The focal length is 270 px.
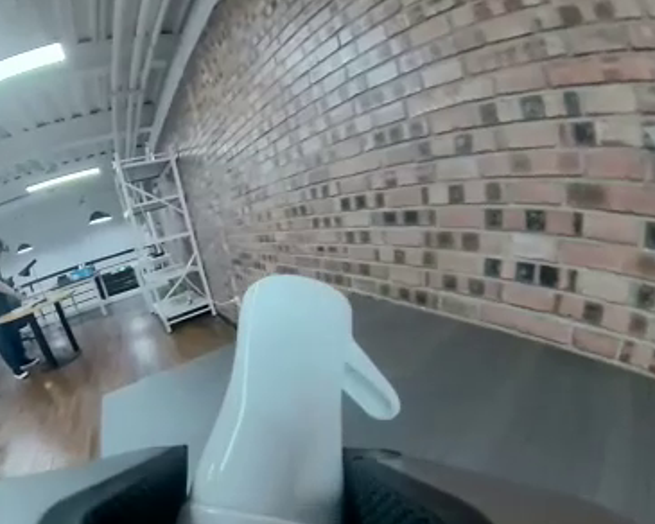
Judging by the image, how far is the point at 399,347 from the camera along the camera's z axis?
0.577m

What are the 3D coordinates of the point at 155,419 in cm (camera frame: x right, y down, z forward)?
(-31.0, 28.5, 37.1)

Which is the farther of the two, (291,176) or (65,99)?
(65,99)

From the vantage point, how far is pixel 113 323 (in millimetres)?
3126

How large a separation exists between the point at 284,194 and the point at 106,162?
477.6 centimetres

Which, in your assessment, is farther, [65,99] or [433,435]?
[65,99]

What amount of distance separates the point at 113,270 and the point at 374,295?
5.205 meters

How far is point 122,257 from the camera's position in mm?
4249

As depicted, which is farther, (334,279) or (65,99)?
(65,99)

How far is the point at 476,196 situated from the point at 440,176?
0.362ft

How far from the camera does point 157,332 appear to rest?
2.686 m

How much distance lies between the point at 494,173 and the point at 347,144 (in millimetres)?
491

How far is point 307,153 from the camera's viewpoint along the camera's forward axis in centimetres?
110.1

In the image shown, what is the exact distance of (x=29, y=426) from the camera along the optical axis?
103.5 cm

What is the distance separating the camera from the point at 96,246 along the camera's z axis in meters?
3.911

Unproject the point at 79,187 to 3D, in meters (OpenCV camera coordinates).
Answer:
(-4.367, -1.618, 3.663)

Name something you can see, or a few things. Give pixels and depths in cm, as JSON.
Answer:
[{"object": "spray bottle", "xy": [279, 417], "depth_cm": 7.9}]

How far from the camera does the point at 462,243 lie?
0.729 meters
